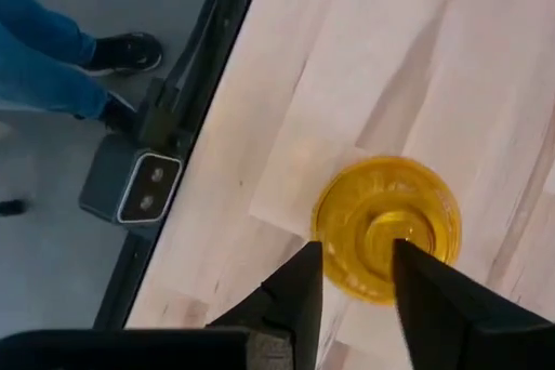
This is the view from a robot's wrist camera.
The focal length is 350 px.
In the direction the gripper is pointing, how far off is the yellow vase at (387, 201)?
0.012 m.
